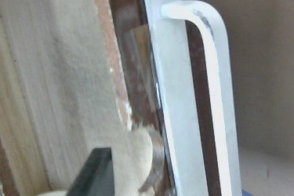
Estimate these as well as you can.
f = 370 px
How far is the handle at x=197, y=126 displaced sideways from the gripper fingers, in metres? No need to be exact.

0.01 metres to the left.

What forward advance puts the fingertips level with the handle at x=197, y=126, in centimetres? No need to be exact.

4 centimetres.

